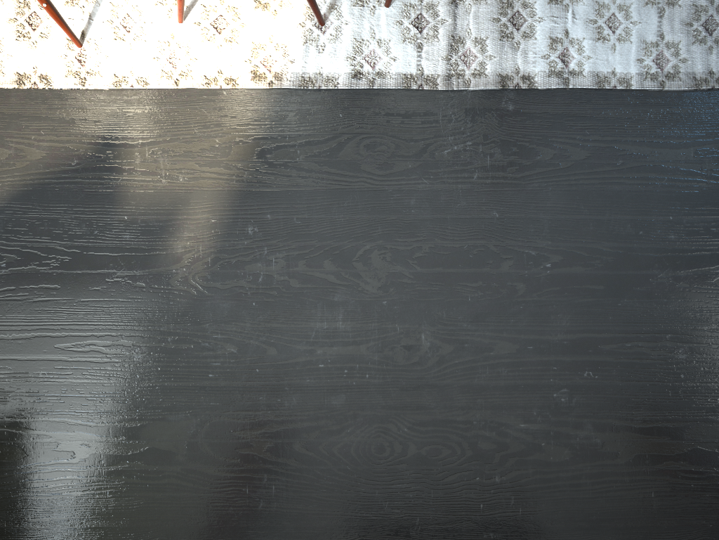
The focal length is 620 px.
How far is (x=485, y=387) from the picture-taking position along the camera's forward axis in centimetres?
171

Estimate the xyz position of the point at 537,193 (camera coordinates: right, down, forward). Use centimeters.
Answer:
(49, -21, 171)

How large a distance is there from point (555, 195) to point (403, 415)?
0.73 metres

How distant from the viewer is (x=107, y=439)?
1713 millimetres

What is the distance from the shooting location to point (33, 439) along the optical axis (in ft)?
5.62

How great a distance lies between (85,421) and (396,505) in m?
0.89

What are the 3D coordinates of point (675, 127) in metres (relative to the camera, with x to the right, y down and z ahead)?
(0.87, -0.39, 1.71)

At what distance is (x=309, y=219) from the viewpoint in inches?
67.5

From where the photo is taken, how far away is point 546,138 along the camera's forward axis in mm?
1713

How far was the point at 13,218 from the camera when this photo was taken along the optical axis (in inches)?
67.5

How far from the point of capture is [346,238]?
1713 mm

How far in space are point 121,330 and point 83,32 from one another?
2.70 ft

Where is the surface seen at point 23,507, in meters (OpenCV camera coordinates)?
(-0.92, 0.65, 1.71)

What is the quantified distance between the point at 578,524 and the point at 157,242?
1393mm

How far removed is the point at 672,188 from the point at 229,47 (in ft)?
4.19

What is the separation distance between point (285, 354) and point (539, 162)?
2.88 feet

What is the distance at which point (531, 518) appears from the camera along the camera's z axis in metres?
1.71

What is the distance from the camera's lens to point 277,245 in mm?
1713
